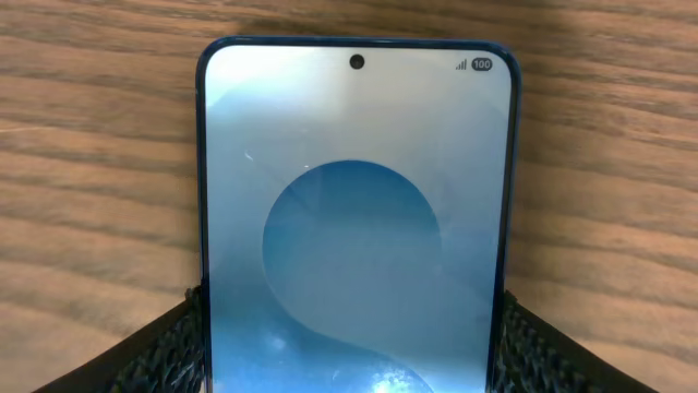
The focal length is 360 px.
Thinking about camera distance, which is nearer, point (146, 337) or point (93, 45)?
point (146, 337)

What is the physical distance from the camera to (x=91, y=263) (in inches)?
4.01

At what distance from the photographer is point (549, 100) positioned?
94 mm

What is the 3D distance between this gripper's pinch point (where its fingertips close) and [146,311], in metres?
0.060

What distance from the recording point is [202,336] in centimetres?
9.0

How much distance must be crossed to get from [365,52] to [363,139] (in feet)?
0.061

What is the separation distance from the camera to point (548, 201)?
0.320 feet

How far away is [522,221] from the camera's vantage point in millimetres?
98

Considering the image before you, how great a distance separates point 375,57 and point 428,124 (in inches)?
0.73

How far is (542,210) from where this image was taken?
0.321 ft

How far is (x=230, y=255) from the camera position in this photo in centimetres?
8.4

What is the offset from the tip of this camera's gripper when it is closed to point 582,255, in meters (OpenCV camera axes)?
(0.066, -0.017, 0.004)

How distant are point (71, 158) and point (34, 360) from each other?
0.063 metres

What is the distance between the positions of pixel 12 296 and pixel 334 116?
0.110 metres

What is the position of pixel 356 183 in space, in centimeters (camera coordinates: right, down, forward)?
(0.1, -0.3, 8.2)

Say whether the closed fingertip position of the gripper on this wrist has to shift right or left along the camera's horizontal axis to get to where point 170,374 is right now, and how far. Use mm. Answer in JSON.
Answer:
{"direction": "left", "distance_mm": 38}

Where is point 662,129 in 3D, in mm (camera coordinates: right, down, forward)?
(84, -18, 95)

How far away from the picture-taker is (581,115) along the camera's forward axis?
95mm

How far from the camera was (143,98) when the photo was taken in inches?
3.78

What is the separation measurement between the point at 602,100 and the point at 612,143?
0.012 m

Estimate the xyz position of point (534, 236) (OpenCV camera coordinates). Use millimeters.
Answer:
(51, 11, 99)

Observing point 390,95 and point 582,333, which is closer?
point 390,95

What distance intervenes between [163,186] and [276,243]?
0.134ft

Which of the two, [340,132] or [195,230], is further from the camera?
[195,230]
